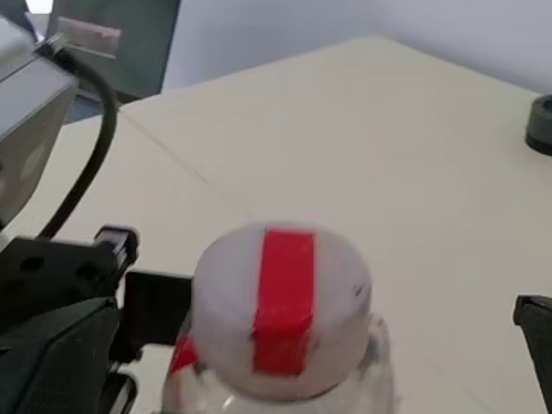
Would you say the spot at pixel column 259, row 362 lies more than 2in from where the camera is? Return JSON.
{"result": true}
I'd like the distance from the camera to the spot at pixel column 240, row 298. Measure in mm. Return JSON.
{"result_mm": 113}
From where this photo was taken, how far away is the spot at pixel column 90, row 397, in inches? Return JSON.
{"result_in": 3.4}
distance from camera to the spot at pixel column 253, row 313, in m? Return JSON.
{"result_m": 0.110}
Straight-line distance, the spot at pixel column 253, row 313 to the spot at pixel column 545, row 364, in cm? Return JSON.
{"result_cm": 5.0}
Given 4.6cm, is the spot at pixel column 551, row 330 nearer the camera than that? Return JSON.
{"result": false}
